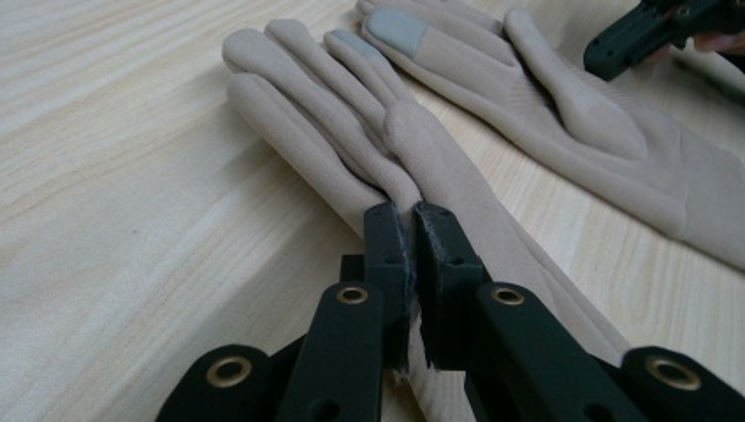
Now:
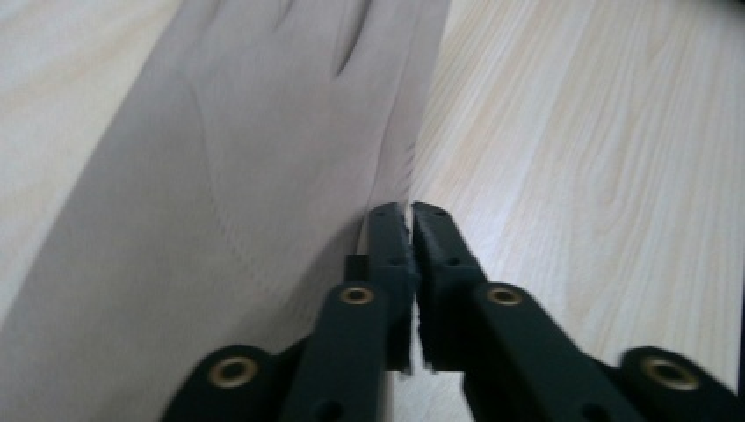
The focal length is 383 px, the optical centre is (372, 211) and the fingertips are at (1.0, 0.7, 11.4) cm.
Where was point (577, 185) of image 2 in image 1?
[612, 294]
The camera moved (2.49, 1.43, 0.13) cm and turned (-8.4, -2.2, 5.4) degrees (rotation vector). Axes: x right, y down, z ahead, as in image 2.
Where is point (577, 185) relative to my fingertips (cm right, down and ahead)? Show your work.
Match in image 1: (612, 294)
Lens distortion: small
Without the rotation = (612, 294) rotated by (8.4, 2.2, -5.4) degrees = (633, 214)
Shift in x = 633 − 577 = 56 px
Pixels from centre = 633 − 372 = 261 px
Depth = (focal length × move right − pixels from centre × move ahead) ÷ shift = (383 × 2.49 − 261 × 0.13) ÷ 56 = (953.67 − 33.93) ÷ 56 = 919.74 ÷ 56 = 16.4 cm
Right of the camera = (x − centre x) × depth ÷ focal length = (577 − 372) × 16.4 ÷ 383 = 8.8 cm
Down from the camera = (y − centre y) × depth ÷ focal length = (185 − 211) × 16.4 ÷ 383 = -1.1 cm
Offset = (right, down, depth) − fingertips = (8.8, -1.1, 16.4) − (1.0, 0.7, 11.4) = (7.8, -1.8, 5.0) cm
If I closed now, would that point be between the fingertips? no
